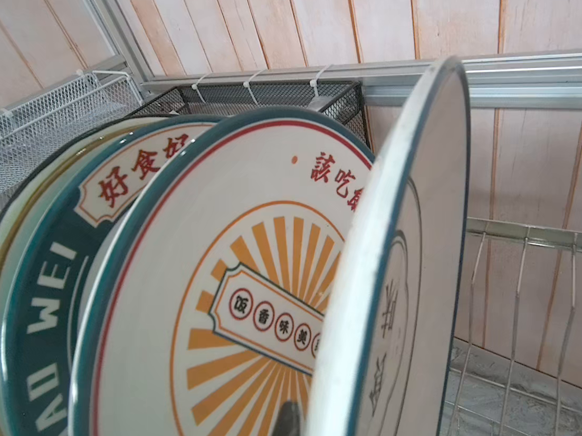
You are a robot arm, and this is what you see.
Camera-to-spot at pixel <430, 19> range (centimetres)? -> 31.6 cm.
For the spot at pixel <449, 20> and the spot at pixel <161, 124>, whose distance to the camera is larger? -> The spot at pixel <449, 20>.
what depth is the spot at pixel <580, 29> at
(in centimetres) -> 25.4 cm.
For this image, determine the depth of the spot at pixel <58, 49>. (in centimetres) -> 56.2 cm.
The spot at pixel <515, 128> closer than 18 cm to the lens? Yes or no? -> No.
